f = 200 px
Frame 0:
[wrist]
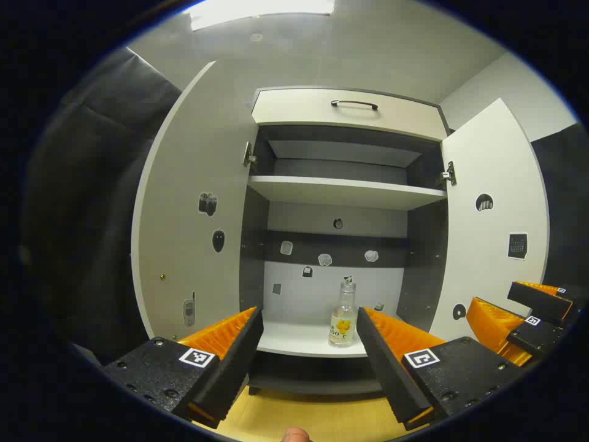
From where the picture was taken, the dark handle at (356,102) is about 14.9 inches away.
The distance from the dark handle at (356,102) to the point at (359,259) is 20.5 inches.
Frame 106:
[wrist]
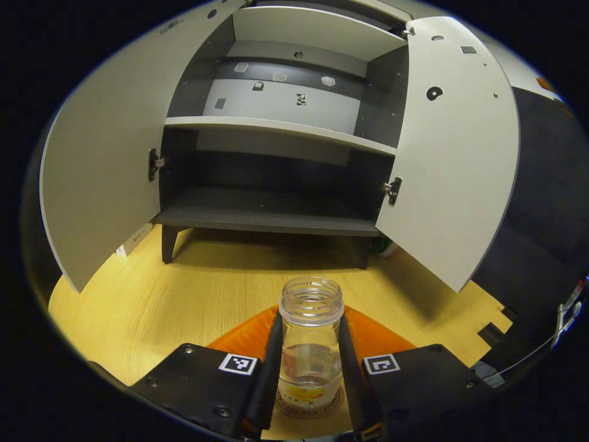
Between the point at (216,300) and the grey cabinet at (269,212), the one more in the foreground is the point at (216,300).
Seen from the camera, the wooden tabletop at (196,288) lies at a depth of 12.4 inches.
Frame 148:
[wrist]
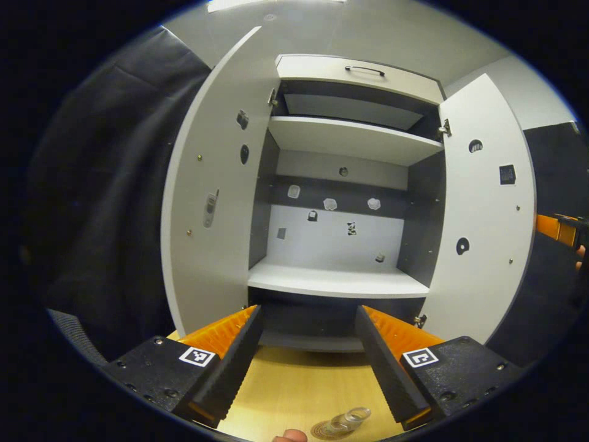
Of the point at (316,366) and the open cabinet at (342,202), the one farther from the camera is the open cabinet at (342,202).
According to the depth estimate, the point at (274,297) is 25.6 inches from the camera.
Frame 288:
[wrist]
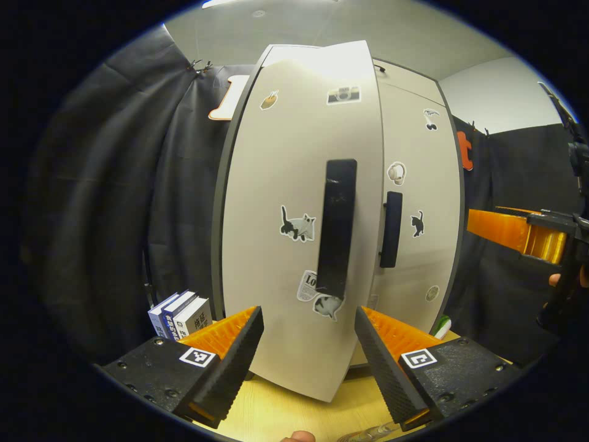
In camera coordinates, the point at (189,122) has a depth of 25.0 inches.
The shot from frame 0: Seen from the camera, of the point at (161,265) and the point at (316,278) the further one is the point at (316,278).
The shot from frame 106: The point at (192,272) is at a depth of 13.9 inches.
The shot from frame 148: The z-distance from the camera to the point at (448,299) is 11.0 inches.
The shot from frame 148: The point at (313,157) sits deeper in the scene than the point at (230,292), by 12.7 inches.
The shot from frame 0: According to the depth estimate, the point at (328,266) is 23.9 inches from the camera.
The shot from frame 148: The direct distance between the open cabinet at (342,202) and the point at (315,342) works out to 19.7 inches.
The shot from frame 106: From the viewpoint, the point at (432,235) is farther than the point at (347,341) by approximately 5.8 inches.
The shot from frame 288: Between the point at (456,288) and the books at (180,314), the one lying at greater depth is the point at (456,288).
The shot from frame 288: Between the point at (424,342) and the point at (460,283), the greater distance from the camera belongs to the point at (460,283).
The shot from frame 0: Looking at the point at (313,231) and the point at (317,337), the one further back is the point at (313,231).
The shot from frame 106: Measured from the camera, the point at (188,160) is 16.9 inches away.
